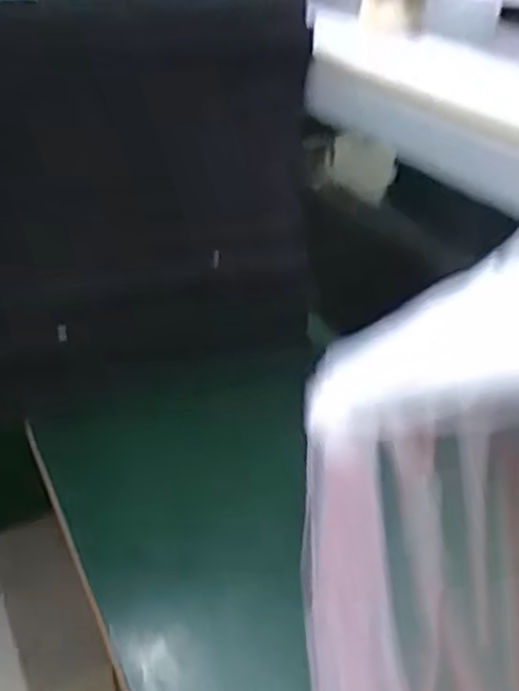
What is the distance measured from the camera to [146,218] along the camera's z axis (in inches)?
37.25

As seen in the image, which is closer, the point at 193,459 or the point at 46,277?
the point at 46,277

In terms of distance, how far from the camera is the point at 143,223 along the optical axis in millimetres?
950

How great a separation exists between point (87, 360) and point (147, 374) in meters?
0.08

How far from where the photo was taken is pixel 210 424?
1.04 meters

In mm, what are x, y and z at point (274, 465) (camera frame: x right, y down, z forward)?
(22, 175, 1044)

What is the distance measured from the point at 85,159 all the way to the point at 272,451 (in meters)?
0.43

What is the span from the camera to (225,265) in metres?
1.01

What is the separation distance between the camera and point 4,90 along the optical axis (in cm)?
81.5

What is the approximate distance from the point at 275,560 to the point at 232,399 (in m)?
0.25

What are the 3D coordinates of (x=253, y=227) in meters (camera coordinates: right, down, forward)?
(-0.002, -0.142, 0.990)

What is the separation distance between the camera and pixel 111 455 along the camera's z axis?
3.499 feet

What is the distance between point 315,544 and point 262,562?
0.98m

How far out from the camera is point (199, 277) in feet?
3.29

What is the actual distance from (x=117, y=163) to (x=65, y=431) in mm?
371

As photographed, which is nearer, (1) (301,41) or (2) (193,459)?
(1) (301,41)

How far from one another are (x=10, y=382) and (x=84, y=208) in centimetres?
25.4

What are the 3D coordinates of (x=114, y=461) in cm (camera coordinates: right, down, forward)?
(-20.3, 17.1, 107.0)

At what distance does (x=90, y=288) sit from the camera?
97.7cm

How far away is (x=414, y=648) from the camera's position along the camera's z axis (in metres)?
0.18
